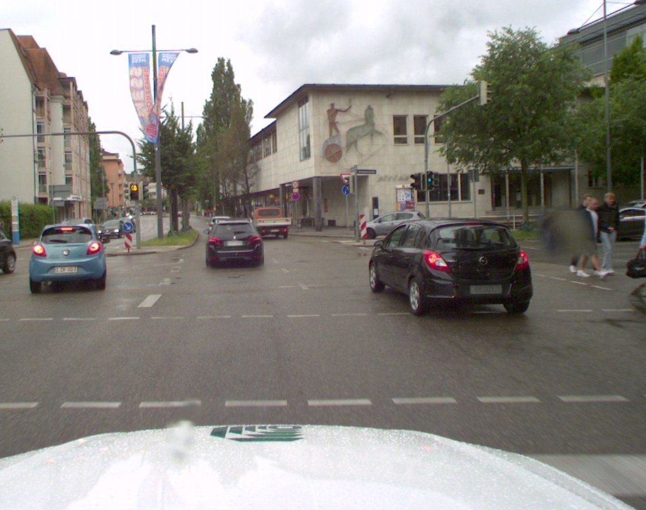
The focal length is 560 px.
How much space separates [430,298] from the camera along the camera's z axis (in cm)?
822

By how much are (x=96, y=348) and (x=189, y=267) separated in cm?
1025

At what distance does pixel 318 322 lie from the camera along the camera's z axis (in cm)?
809

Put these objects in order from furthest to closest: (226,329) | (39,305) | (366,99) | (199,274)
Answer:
1. (366,99)
2. (199,274)
3. (39,305)
4. (226,329)

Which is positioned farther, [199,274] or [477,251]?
[199,274]

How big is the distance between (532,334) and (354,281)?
5.64m

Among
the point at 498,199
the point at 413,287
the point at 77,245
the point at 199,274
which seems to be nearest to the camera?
the point at 413,287

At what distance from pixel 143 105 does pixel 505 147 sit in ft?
59.5

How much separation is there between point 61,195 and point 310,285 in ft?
149

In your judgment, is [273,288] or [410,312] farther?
[273,288]

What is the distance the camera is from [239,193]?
252 ft

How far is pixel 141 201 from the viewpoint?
24995 millimetres

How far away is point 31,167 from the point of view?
54.7 m

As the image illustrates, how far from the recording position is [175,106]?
105 ft

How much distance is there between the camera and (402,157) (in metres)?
40.5

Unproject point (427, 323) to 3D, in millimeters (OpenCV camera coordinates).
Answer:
(1389, 924, 8157)

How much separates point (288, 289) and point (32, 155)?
2115 inches

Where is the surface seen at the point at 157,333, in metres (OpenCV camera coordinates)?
(-2.29, 1.05, 7.44)

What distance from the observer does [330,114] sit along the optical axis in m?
38.6

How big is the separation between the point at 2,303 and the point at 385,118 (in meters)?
33.4

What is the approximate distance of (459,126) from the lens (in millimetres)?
26389

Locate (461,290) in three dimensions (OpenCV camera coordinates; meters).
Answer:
(1.86, 0.47, 8.15)
